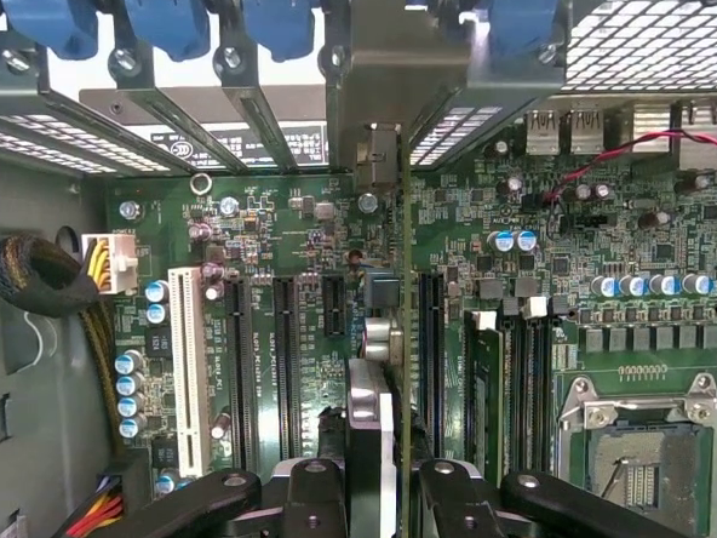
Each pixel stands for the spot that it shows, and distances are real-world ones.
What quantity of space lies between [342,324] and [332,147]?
0.074 metres

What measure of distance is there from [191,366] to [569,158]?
0.587ft

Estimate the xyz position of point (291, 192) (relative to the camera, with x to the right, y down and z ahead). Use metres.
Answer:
(-0.028, -0.032, 0.200)

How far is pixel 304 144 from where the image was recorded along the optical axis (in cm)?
15.3

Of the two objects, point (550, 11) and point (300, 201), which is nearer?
point (550, 11)

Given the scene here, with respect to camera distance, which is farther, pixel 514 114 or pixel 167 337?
pixel 167 337

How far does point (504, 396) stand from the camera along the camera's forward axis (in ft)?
0.676

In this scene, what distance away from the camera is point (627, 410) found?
0.690 ft

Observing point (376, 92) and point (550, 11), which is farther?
point (376, 92)

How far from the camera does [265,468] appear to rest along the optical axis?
203 mm

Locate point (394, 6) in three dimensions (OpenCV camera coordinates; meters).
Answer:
(0.007, -0.048, 0.089)

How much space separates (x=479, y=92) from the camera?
0.098 meters

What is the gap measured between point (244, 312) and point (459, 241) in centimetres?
9.6

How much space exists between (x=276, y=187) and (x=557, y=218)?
0.120m

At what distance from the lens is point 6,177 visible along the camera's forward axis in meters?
0.147

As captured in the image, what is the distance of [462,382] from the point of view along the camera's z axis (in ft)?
0.676

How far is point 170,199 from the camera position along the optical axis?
19.7cm

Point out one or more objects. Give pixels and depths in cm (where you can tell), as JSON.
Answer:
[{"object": "edge-on gpu", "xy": [372, 459]}, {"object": "motherboard", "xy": [565, 291], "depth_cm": 20.8}]
